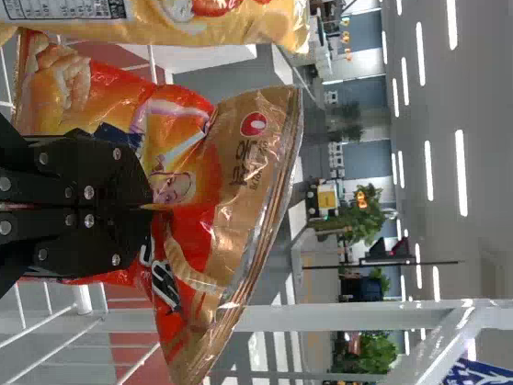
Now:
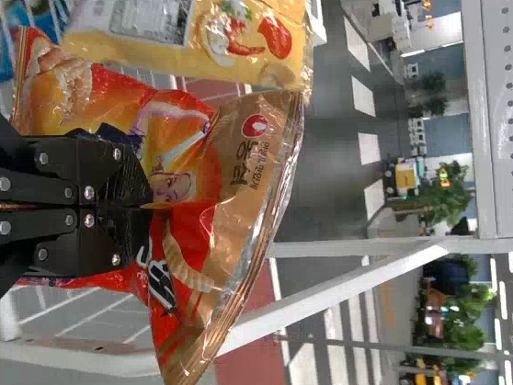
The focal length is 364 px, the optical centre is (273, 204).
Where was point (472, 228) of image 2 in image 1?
[388, 247]
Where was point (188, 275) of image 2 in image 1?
moved
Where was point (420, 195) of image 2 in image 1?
[340, 215]
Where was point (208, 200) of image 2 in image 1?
moved
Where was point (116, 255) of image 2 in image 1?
on the gripper
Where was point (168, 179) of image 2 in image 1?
moved
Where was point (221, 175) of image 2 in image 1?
moved
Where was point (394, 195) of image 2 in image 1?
[316, 215]
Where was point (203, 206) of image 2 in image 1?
moved
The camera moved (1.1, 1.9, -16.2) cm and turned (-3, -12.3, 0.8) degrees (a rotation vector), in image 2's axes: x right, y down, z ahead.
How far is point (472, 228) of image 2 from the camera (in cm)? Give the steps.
Match in image 1: (388, 247)
Lens distortion: small
Corrected for the turn = (388, 247) rotated by (3, 12.3, -0.8) degrees = (481, 229)
Disparity in x = 481 − 472 = 9 px, too small to triangulate
Estimated depth ≈ 567.5 cm
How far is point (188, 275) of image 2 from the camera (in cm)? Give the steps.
Match in image 1: it moved, so can't triangulate
Estimated depth ≈ 16.8 cm
